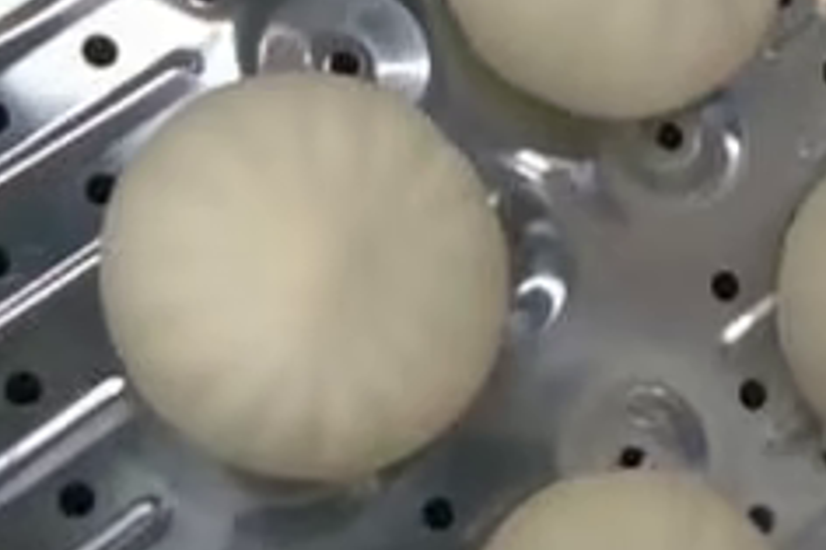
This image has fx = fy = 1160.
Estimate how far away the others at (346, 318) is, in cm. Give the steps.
Physical span ≈ 7.5 cm
Edge pixels: (159, 131), (451, 423)
Apparent span = √((451 - 159)² + (423 - 131)²) = 413 px
Distance from the camera = focal length × physical span / apparent span = 1160 × 7.5 / 413 = 21.1 cm
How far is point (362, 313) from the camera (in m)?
0.204
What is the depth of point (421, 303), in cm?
21.0
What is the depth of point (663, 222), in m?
0.246
